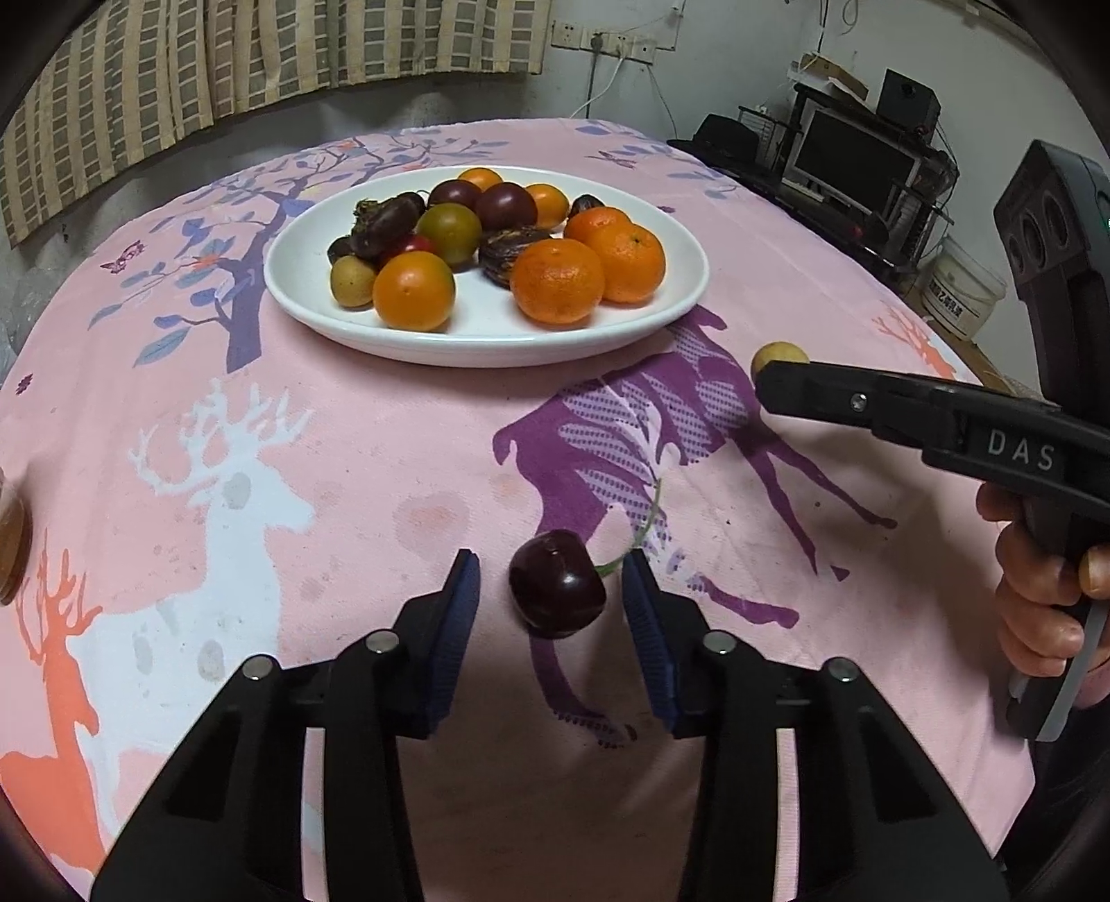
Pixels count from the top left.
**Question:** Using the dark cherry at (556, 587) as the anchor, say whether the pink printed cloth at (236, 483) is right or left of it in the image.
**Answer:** Left

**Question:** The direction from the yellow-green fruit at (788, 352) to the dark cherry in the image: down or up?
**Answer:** Down

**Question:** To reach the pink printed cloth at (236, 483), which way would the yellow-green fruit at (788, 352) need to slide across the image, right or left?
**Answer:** Left

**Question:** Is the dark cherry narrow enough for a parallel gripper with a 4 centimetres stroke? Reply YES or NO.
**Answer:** YES

